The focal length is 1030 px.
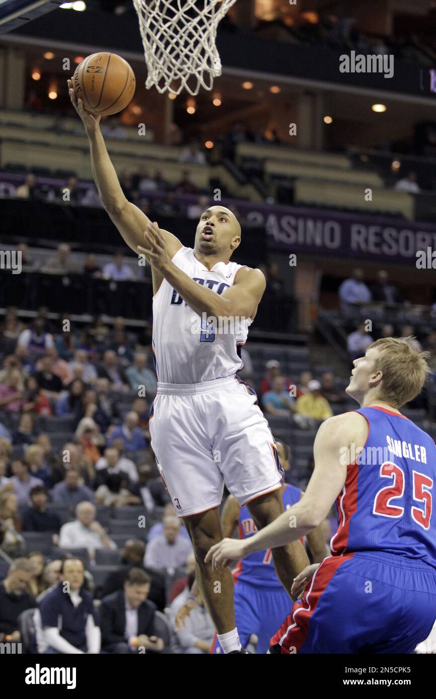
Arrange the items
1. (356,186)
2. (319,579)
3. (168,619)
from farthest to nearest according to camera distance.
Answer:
1. (356,186)
2. (168,619)
3. (319,579)

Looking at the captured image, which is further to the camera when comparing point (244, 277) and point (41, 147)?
point (41, 147)

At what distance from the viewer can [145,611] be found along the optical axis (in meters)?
8.70

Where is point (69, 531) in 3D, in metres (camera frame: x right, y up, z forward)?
(-1.49, -1.82, 10.29)

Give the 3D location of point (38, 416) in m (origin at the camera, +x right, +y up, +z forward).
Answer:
(-2.18, -0.81, 12.51)

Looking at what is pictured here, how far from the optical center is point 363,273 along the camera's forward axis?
84.3 ft

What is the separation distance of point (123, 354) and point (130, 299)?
1.56 m

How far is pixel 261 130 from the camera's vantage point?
2791cm

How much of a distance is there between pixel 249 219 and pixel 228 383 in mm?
15807

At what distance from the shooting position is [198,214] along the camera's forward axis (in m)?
18.5

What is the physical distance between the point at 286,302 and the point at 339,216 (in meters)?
5.36

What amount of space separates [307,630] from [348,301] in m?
16.2

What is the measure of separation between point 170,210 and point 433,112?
1264 cm

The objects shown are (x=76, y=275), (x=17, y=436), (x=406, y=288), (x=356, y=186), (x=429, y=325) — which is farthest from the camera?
(x=406, y=288)

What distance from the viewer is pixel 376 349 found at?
4406mm

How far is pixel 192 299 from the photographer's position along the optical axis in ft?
15.8

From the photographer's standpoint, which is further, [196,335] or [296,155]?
[296,155]

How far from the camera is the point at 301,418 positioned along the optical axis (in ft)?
47.2

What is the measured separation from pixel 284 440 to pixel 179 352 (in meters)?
8.57

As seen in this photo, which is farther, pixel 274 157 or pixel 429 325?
pixel 274 157

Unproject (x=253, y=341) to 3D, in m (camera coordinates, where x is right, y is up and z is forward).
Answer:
(0.61, 0.14, 17.70)

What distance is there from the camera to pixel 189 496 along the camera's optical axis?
515cm

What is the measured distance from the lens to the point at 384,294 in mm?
21094
